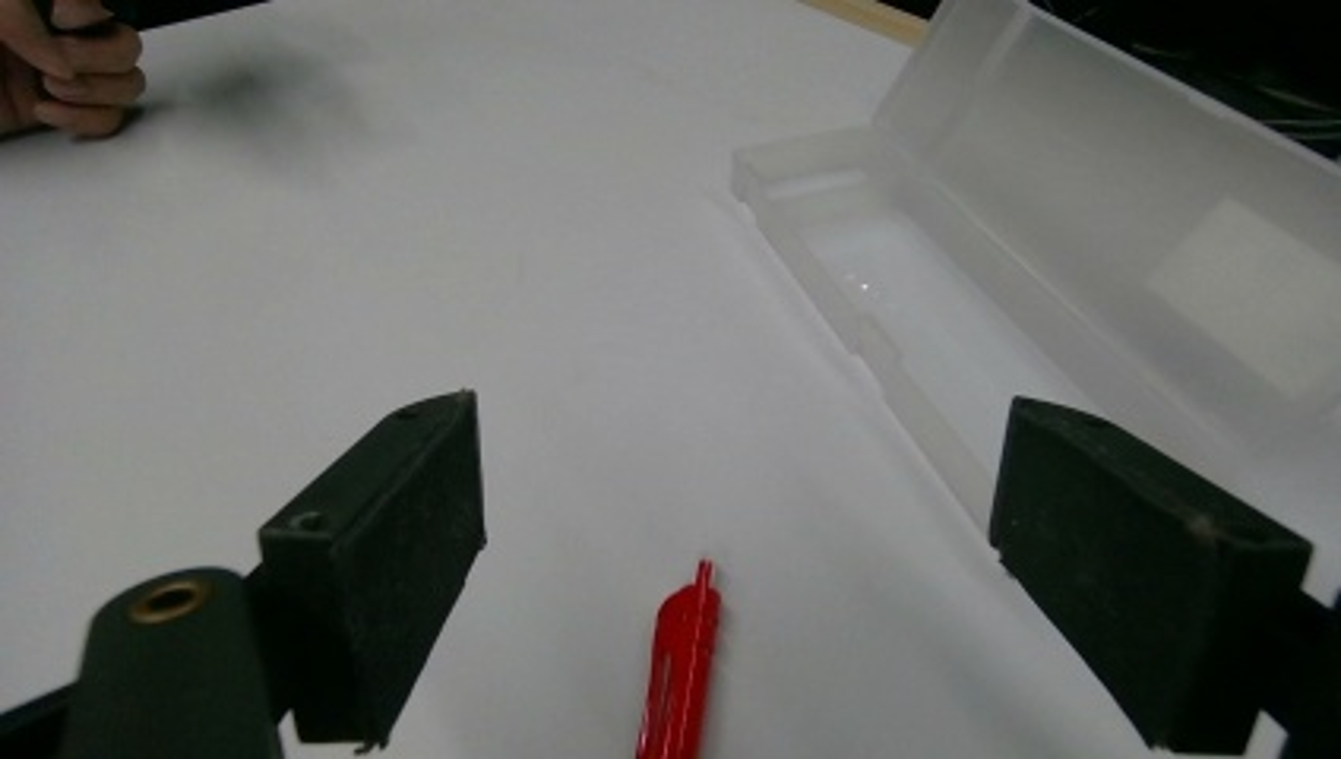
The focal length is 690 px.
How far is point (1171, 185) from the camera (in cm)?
22.2
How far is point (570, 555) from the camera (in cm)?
20.1
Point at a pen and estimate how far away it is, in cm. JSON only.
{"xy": [678, 665], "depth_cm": 17.2}
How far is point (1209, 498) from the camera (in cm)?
7.2
